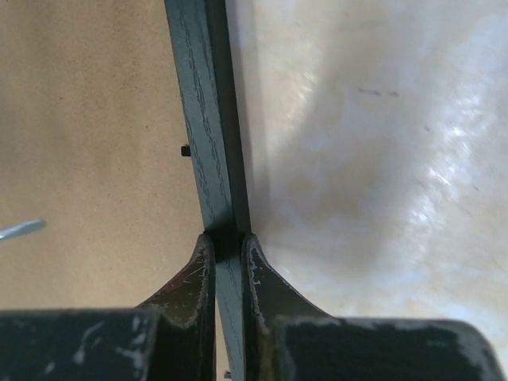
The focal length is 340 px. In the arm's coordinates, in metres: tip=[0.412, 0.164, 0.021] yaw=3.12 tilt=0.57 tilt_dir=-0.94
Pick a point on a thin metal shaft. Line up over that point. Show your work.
Thin metal shaft: pixel (28, 226)
Going straight down, the gripper lands at: (236, 235)
Error right in the image ≈ -0.126 m
Error up in the image ≈ -0.019 m (as if seen from straight overhead; perspective puts the point's pixel above the landing spot)
Image right, in the arm's axes = (cos(yaw), sin(yaw)) = (cos(3.12), sin(3.12)) = (-1.000, 0.022)
Image up, in the arm's axes = (-sin(yaw), cos(yaw)) = (-0.022, -1.000)
Move = error right × image right + error up × image up = -0.126 × (-1.000, 0.022) + (-0.019) × (-0.022, -1.000) = (0.126, 0.016) m
Goal = tip + move = (0.412, 0.164) + (0.126, 0.016) = (0.538, 0.180) m
Length of the move = √(0.126² + 0.016²) = 0.127 m
Lined up already (within 0.02 m)? 0.127 ≥ 0.02, so no
